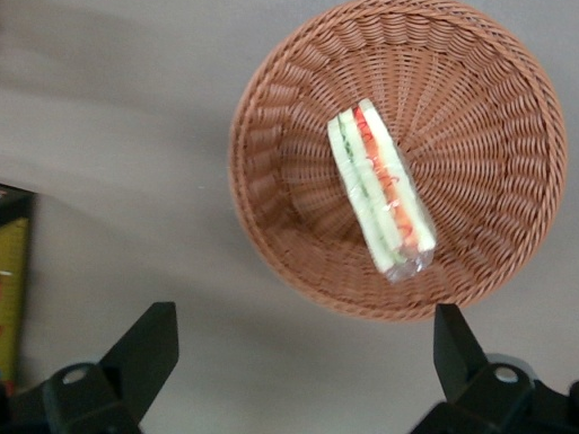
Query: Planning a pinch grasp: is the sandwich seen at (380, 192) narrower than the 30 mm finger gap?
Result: No
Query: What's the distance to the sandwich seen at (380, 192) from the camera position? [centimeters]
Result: 34.5
